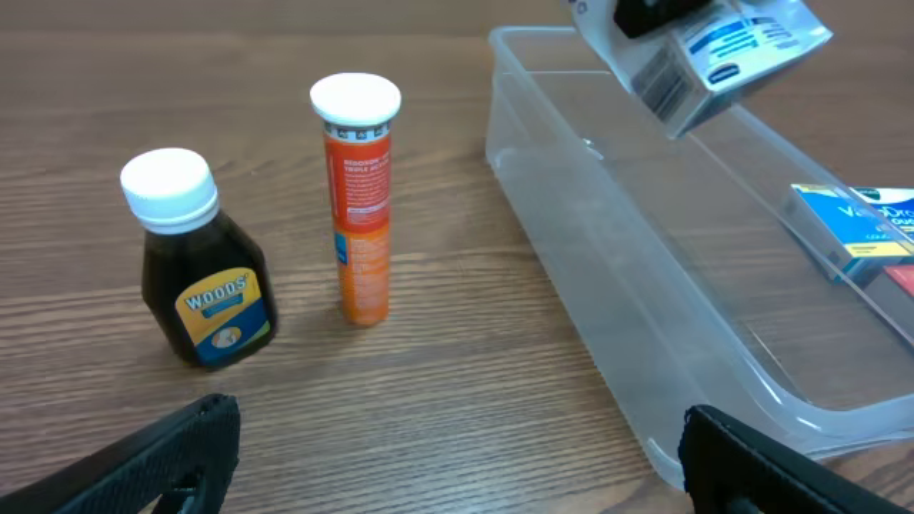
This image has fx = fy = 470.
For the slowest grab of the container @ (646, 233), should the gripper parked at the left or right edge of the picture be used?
Left

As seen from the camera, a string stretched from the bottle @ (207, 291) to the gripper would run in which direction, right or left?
Right

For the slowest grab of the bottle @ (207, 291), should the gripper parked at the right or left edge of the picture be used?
Right

